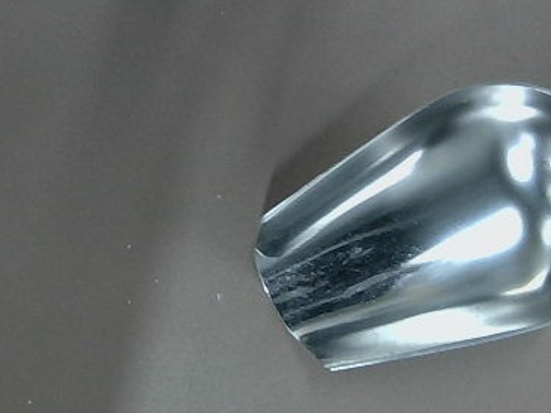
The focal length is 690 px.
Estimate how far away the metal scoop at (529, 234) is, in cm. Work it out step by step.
Physical span ≈ 9.6 cm
Endpoints: (496, 85), (549, 323)
Span in pixels = √((549 − 496)² + (323 − 85)²) = 244 px
Distance from the camera = focal length × physical span ÷ span in pixels = 690 × 9.6 ÷ 244 = 27.1 cm
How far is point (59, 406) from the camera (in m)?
0.299
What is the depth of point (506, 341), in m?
0.307
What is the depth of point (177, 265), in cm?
29.8
